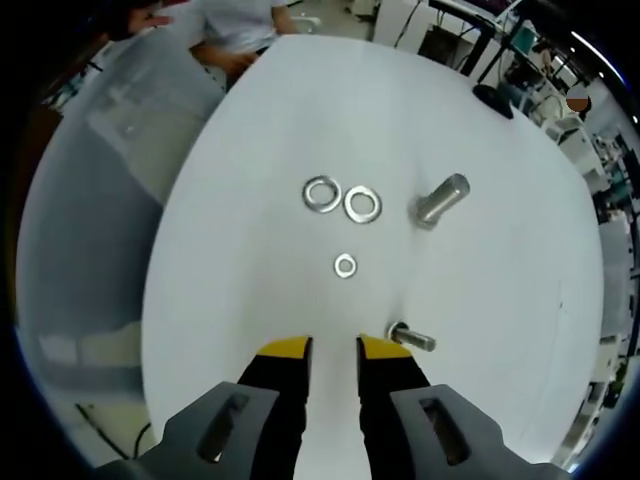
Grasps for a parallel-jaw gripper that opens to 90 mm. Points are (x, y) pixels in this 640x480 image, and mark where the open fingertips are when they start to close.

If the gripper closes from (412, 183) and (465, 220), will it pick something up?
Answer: Yes

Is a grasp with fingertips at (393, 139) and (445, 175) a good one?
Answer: No

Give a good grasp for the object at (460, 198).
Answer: [[424, 180], [455, 221]]

